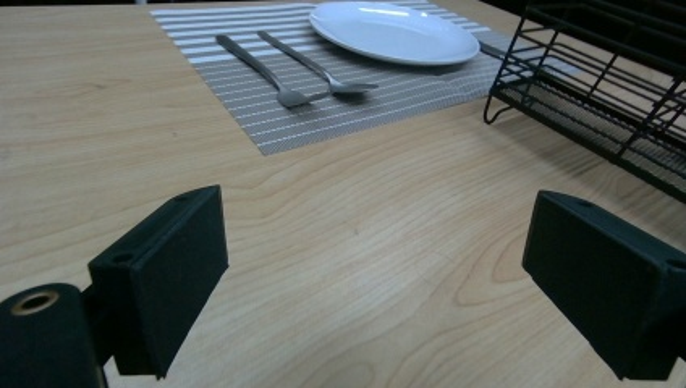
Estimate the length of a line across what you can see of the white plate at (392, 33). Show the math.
True size ≈ 19.4 cm
Opposite edges: (309, 18), (478, 49)
Size in the image = √((478 − 309)² + (49 − 18)²) = 172 px
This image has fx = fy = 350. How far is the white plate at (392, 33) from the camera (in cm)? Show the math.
Depth = focal length × true size ÷ size in the image = 350 × 19.4 ÷ 172 = 39.5 cm
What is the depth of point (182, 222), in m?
0.077
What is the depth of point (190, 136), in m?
0.236
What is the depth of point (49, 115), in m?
0.233
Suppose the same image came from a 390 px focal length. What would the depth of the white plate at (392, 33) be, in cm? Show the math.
Depth = focal length × true size ÷ size in the image = 390 × 19.4 ÷ 172 = 44.0 cm
